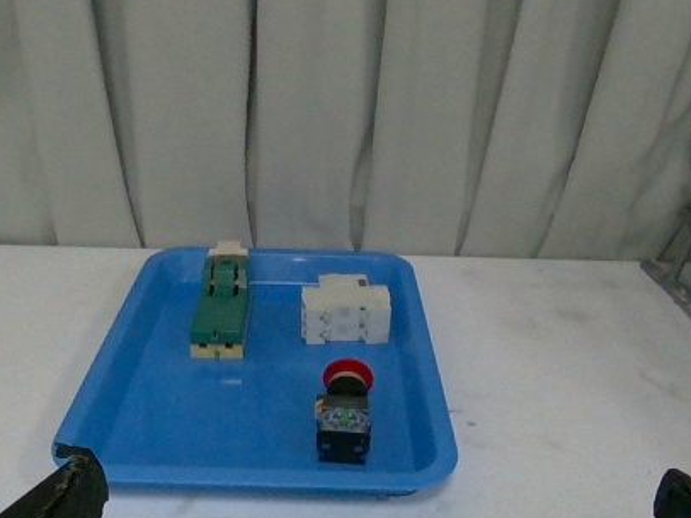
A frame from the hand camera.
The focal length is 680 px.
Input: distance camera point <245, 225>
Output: about 73 cm
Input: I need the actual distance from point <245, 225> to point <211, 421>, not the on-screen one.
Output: about 29 cm
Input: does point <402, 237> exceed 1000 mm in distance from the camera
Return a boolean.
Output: false
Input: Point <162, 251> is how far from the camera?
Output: about 74 cm
